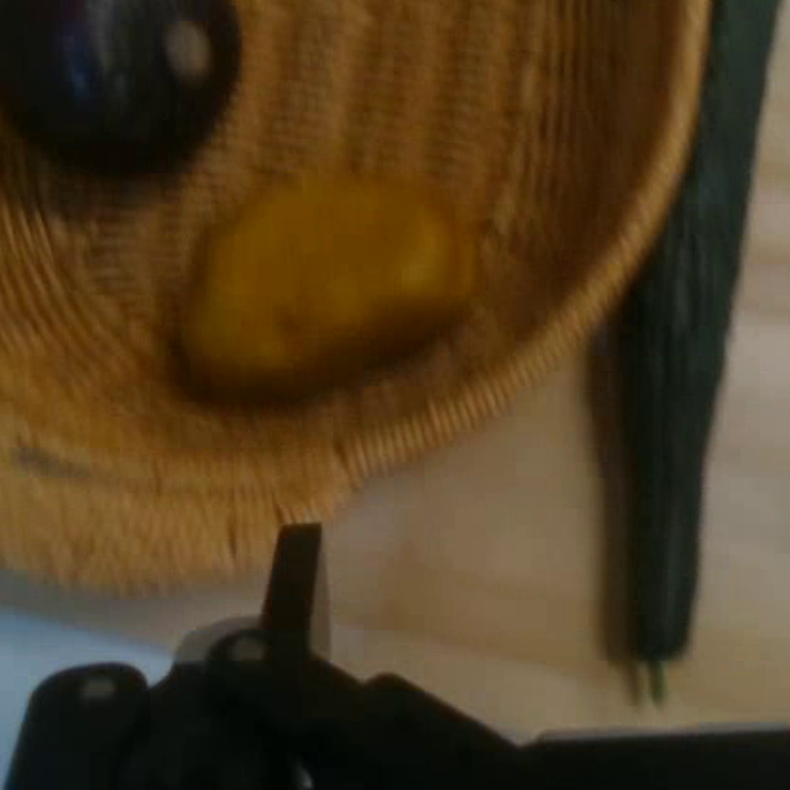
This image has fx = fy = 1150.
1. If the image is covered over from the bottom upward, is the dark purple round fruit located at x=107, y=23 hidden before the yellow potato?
No.
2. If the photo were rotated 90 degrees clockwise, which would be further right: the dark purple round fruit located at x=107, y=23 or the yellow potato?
The dark purple round fruit.
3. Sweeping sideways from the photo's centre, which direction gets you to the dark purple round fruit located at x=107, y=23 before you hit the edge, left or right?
Left.
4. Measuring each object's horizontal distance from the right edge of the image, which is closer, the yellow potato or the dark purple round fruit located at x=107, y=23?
The yellow potato.
